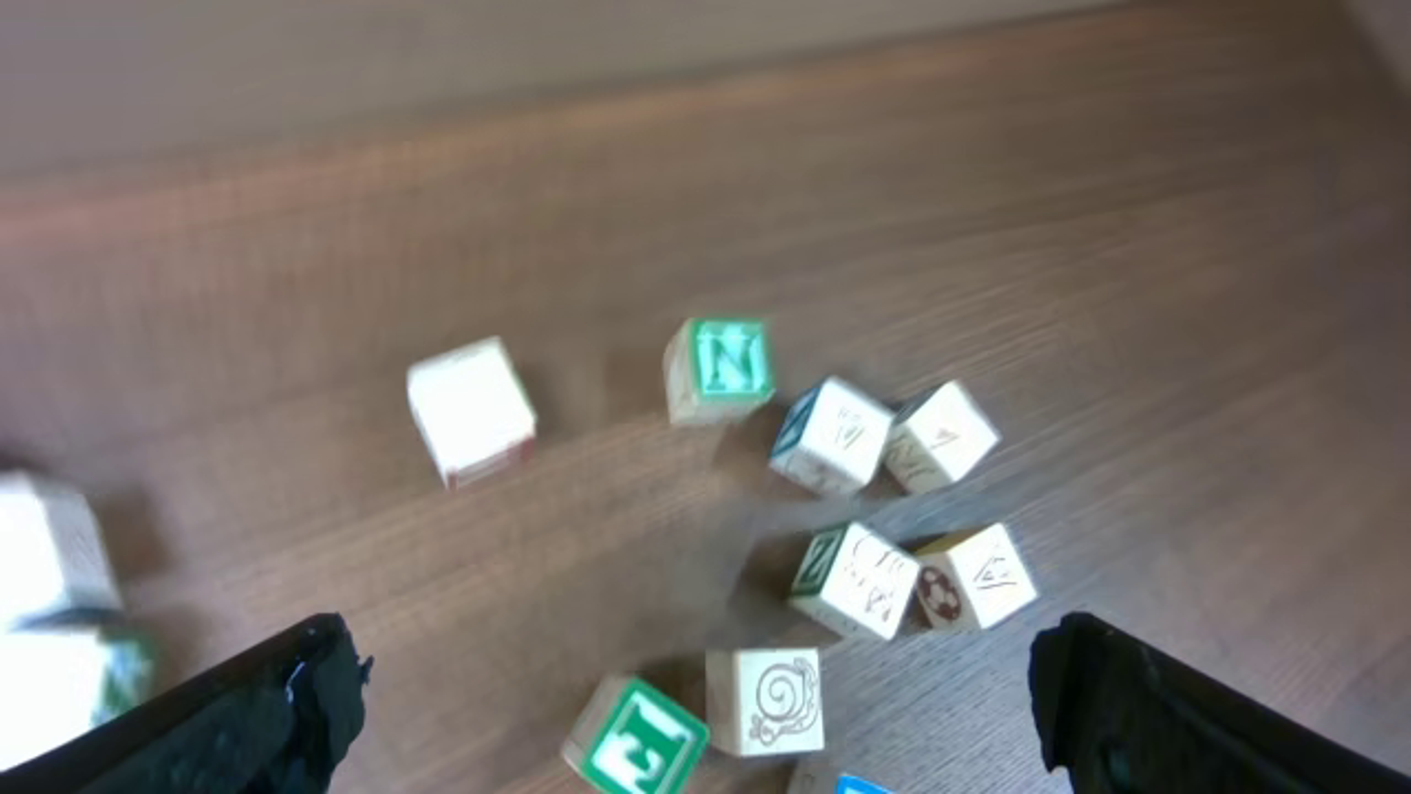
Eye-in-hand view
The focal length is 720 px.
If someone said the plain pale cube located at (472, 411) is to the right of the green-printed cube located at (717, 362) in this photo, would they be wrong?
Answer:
Yes.
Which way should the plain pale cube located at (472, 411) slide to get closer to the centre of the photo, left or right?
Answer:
Right.
